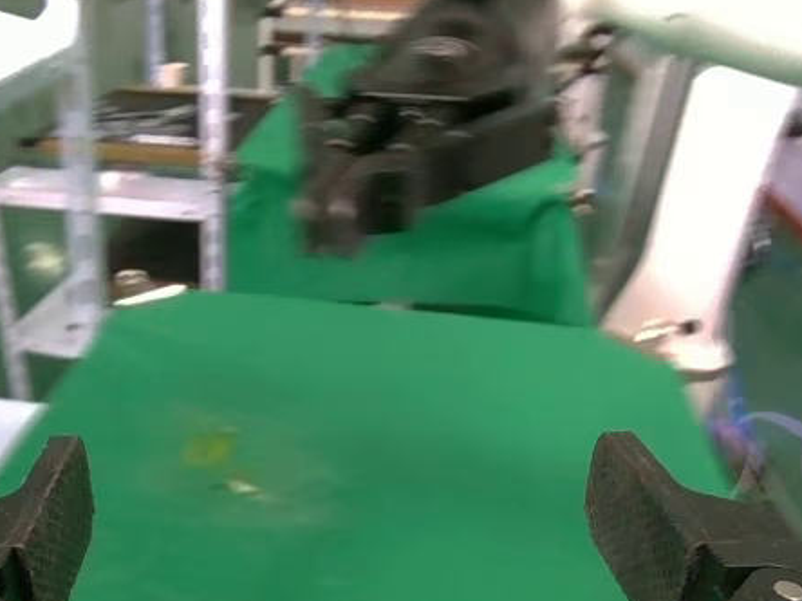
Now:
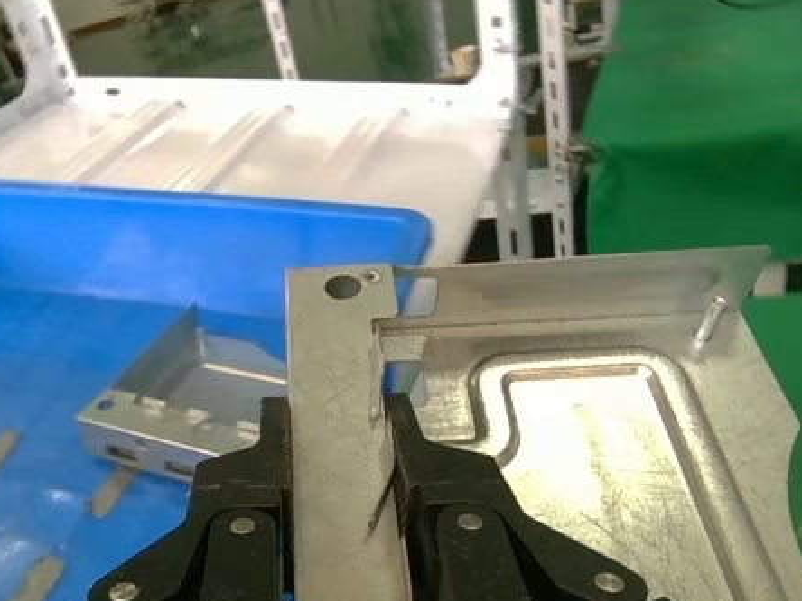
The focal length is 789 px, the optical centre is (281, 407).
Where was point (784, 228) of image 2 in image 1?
[393, 271]
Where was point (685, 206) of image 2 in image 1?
[315, 236]
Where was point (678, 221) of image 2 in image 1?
[308, 249]
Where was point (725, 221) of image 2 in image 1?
[347, 256]
